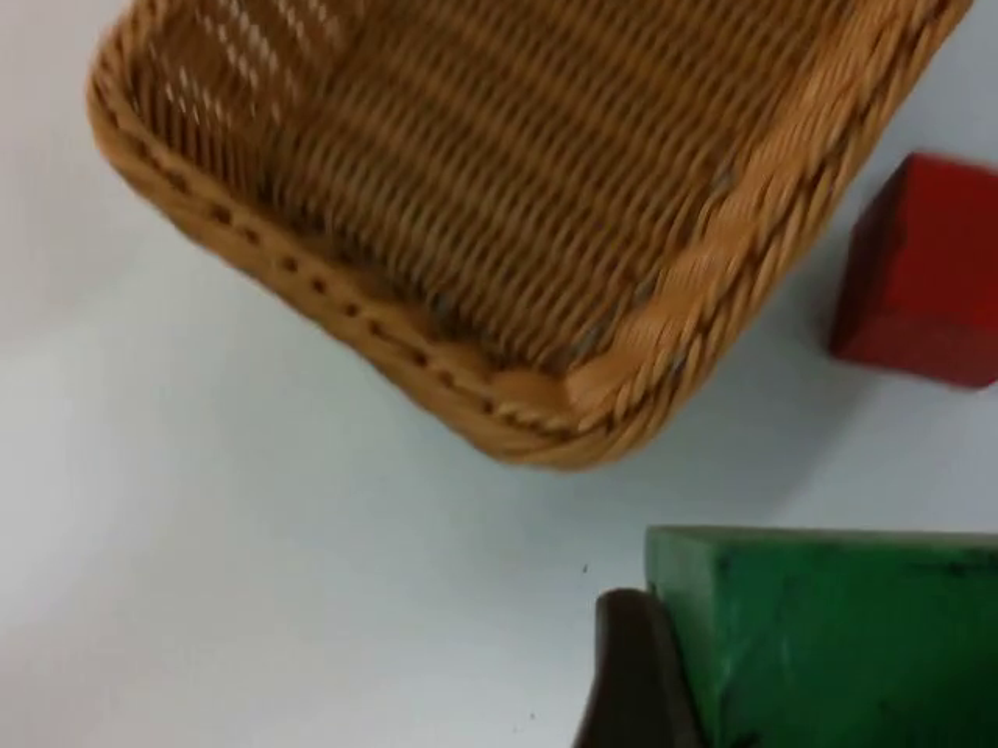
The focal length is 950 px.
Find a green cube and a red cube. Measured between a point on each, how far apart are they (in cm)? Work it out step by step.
Green cube: at (835, 639), depth ≈ 8.3 cm
Red cube: at (923, 295), depth ≈ 26.5 cm
Gap across the image ≈ 10.2 cm
Depth gap = 26.5 − 8.3 = 18.2 cm
Total distance = √(gap across the image² + depth gap²) = √(10.2² + 18.2²) = 20.9 cm
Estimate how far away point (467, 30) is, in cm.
33.0
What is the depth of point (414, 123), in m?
0.32
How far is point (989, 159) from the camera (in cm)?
32.7
